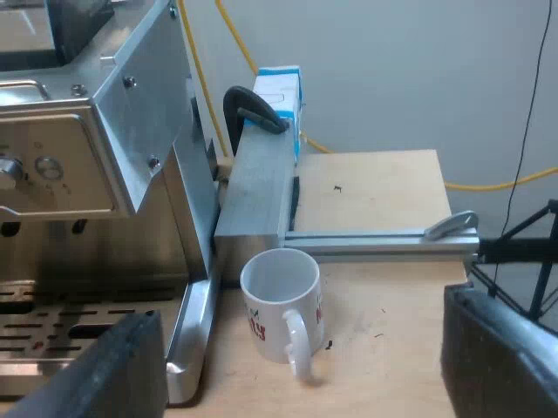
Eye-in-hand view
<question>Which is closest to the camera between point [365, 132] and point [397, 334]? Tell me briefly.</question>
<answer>Closer: point [397, 334]</answer>
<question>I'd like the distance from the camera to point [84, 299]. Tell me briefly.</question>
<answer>The camera is 59.4 centimetres from point [84, 299].</answer>
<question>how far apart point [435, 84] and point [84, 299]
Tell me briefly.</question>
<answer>Around 106.9 centimetres.</answer>
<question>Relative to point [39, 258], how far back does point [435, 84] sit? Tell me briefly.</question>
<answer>by 76.2 centimetres</answer>
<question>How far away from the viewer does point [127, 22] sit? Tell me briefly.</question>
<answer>Estimated at 46.4 centimetres.</answer>
